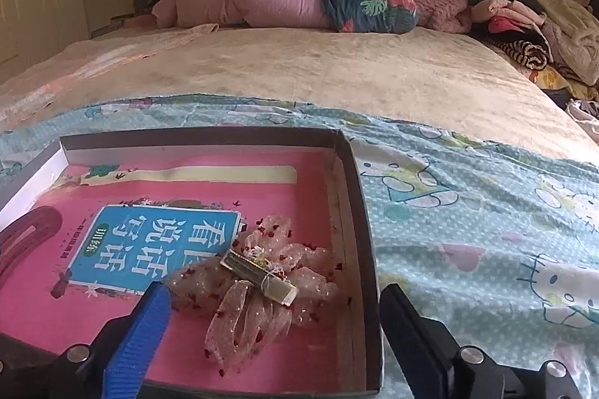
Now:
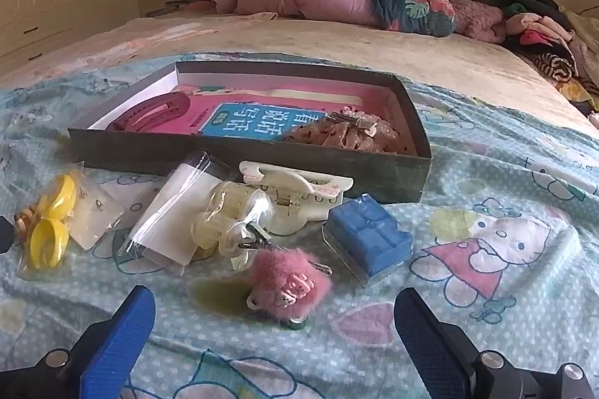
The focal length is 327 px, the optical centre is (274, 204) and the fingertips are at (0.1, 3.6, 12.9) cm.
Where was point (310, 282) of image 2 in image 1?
out of view
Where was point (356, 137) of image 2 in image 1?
[262, 312]
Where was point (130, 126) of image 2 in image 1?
out of view
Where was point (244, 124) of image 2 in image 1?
[121, 255]
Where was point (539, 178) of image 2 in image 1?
[553, 312]
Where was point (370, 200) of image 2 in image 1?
out of view
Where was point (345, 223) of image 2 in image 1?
out of view
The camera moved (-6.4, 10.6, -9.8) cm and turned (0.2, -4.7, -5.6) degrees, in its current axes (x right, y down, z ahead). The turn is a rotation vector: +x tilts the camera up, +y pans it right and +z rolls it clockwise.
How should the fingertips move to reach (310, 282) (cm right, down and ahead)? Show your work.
Match in image 1: out of view, so can't triangulate
Depth by eye: about 14.1 cm
Right of the camera = (x - centre x) * depth / focal length = (310 - 274) * 14.1 / 327 = 1.6 cm
Down from the camera = (y - centre y) * depth / focal length = (282 - 204) * 14.1 / 327 = 3.4 cm
Offset = (right, down, depth) - fingertips = (1.6, 3.4, 14.1) - (0.1, 3.6, 12.9) = (1.5, -0.2, 1.2) cm
If I closed now, would that point be between the fingertips? maybe
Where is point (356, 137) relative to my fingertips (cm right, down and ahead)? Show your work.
Match in image 1: (262, 312)
Lens distortion: small
Corrected for the turn = (262, 312) rotated by (-0.2, 4.7, 5.6) degrees = (278, 313)
Parallax in y = 313 - 137 = 176 px
Pixels from centre = 313 - 204 = 109 px
Depth = (focal length * move down - pixels from centre * move ahead) / parallax = (327 * 10.6 - 109 * (-9.8)) / 176 = (3466.2 - (-1068.2)) / 176 = 4534.4 / 176 = 25.8 cm
Right of the camera: about 6.8 cm
Down from the camera: about -5.5 cm
Offset = (right, down, depth) - fingertips = (6.8, -5.5, 25.8) - (0.1, 3.6, 12.9) = (6.7, -9.1, 12.9) cm
If I closed now, would that point be between the fingertips? no
